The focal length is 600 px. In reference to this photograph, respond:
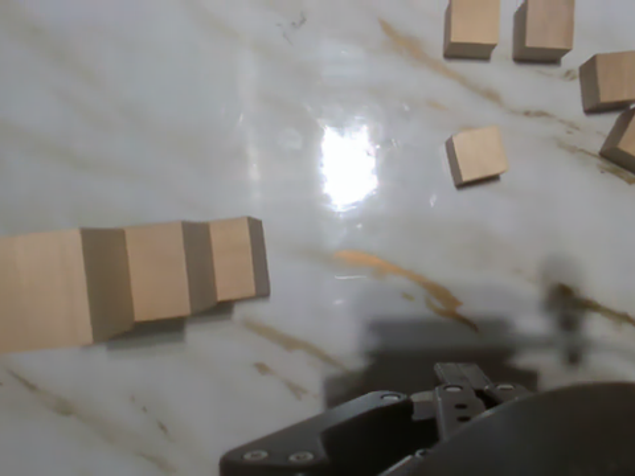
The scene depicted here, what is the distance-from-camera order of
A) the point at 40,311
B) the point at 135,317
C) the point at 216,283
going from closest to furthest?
the point at 40,311 < the point at 135,317 < the point at 216,283

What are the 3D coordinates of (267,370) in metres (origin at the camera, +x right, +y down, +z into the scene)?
(-0.033, 0.089, 0.402)

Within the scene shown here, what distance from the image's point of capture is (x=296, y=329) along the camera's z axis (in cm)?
40.1

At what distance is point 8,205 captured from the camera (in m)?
0.412

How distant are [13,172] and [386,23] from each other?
0.875ft

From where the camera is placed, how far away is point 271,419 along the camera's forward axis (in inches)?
15.78

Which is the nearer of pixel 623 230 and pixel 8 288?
pixel 8 288

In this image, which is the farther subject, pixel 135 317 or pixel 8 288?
pixel 135 317

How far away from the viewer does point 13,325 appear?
26.3 centimetres

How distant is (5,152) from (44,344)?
0.666 ft

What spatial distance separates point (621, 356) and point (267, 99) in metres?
0.291

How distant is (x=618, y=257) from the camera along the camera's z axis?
0.388 m

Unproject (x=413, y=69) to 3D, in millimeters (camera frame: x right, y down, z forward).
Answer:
(64, -112, 396)

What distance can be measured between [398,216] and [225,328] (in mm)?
138

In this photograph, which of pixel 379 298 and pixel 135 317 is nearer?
pixel 135 317

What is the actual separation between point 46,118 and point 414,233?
0.256 m

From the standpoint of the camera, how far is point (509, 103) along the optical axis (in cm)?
39.2

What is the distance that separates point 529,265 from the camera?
391 millimetres

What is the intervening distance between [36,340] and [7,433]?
0.193 m

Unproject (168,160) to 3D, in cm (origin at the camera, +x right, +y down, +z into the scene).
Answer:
(-9.9, -5.2, 40.6)

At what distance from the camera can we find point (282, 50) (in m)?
0.402

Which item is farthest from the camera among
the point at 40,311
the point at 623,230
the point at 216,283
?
the point at 623,230

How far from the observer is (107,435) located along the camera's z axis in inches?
16.03
